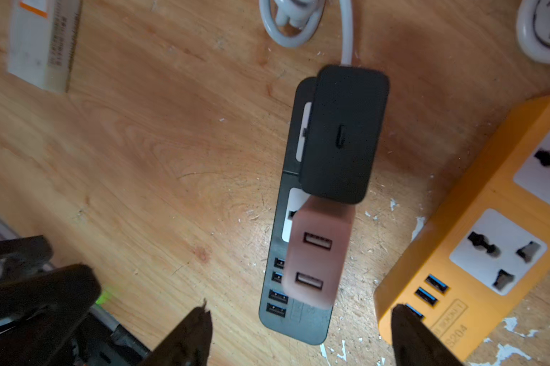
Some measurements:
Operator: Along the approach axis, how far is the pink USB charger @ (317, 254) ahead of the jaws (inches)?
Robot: Roughly 0.7 in.
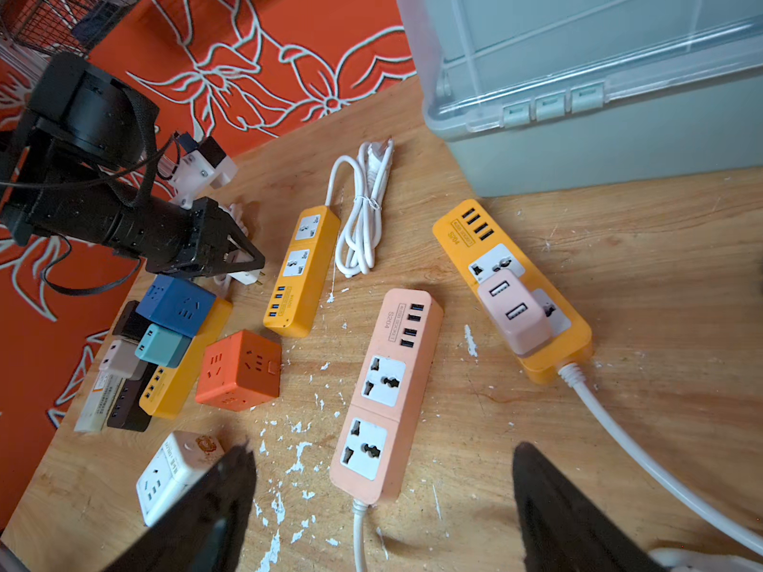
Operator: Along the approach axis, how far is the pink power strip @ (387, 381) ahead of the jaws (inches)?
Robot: Roughly 5.5 in.
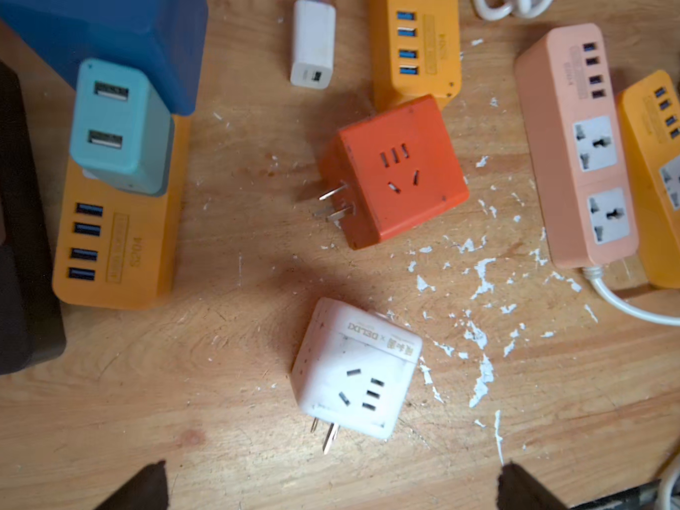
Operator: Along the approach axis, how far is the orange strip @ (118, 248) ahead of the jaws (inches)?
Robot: Roughly 4.1 in.
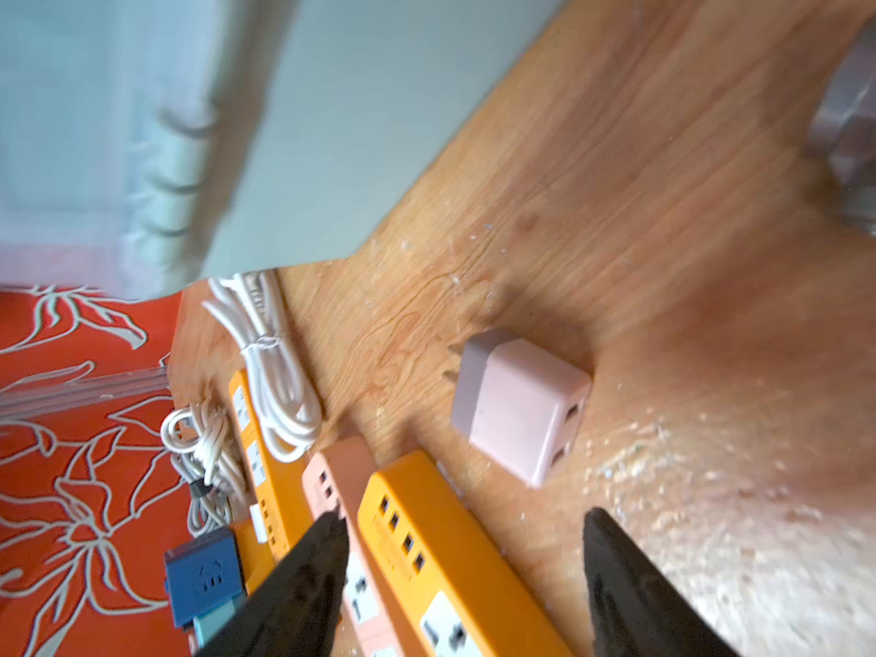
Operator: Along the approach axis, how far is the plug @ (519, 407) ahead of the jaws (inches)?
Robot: Roughly 1.7 in.
